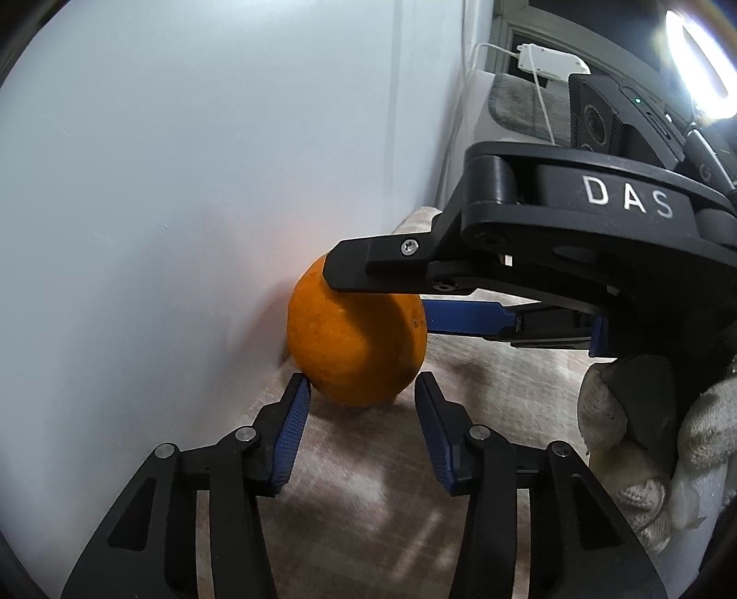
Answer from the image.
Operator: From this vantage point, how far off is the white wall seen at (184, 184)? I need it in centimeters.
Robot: Depth: 6cm.
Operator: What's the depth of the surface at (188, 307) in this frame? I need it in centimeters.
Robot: 8cm.
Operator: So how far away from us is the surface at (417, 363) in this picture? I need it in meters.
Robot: The surface at (417, 363) sits about 0.12m away.
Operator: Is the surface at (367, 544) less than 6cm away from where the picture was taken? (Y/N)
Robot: N
